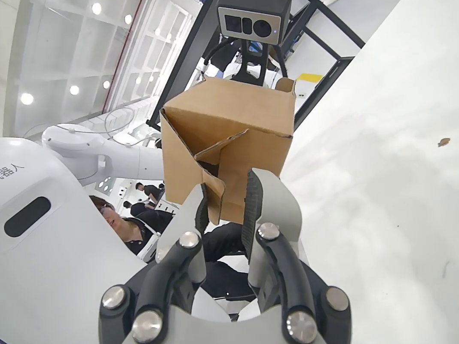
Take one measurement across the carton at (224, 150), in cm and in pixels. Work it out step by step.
Real span: about 9.1 cm
Edges: (162, 150), (288, 151)
Span in the image = sqrt((288 - 162)^2 + (151 - 150)^2) = 126 px
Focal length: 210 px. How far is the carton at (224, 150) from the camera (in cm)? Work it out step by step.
Distance from the camera = focal length * real span / span in the image = 210 * 9.1 / 126 = 15.2 cm
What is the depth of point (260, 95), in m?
0.178
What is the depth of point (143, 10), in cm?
383.3
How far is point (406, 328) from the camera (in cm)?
19.0
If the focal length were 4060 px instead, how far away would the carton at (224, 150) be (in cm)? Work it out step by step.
Distance from the camera = focal length * real span / span in the image = 4060 * 9.1 / 126 = 293.2 cm
